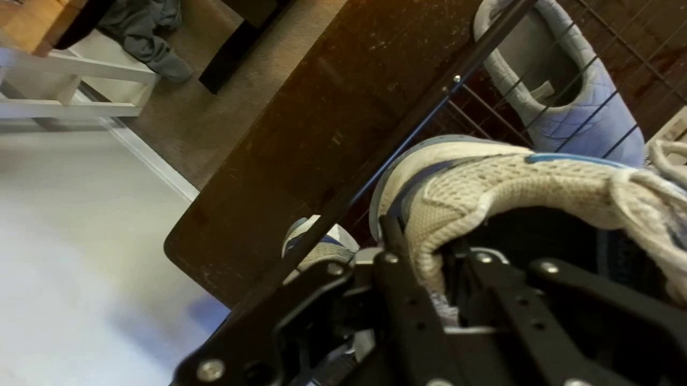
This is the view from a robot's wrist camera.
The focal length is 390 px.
<question>Pick the farther one: the point at (x=6, y=244) or the point at (x=622, y=135).
(A) the point at (x=622, y=135) (B) the point at (x=6, y=244)</question>
<answer>B</answer>
<question>Given the point at (x=467, y=37) and the point at (x=211, y=254), return the one farther from the camera.
(A) the point at (x=467, y=37) (B) the point at (x=211, y=254)</question>
<answer>B</answer>
<question>Need depth of the point at (x=145, y=178) from the camera.
(A) 475 centimeters (B) 254 centimeters (C) 136 centimeters (D) 73 centimeters</question>
<answer>C</answer>
<question>Please estimate how far the point at (x=622, y=135) lies from the point at (x=92, y=284).
(A) 31 centimeters (B) 17 centimeters (C) 56 centimeters (D) 100 centimeters</question>
<answer>D</answer>
<question>From this vantage point, how far off is the point at (x=92, y=284)?
(A) 87 centimeters (B) 60 centimeters (C) 126 centimeters (D) 183 centimeters</question>
<answer>A</answer>
<question>Distance of the point at (x=344, y=312) from the lens?
(A) 21 centimeters (B) 12 centimeters (C) 37 centimeters</question>
<answer>B</answer>
<question>From the point at (x=6, y=244), how far is the point at (x=211, y=254)?
(A) 47 centimeters (B) 74 centimeters</question>
<answer>A</answer>
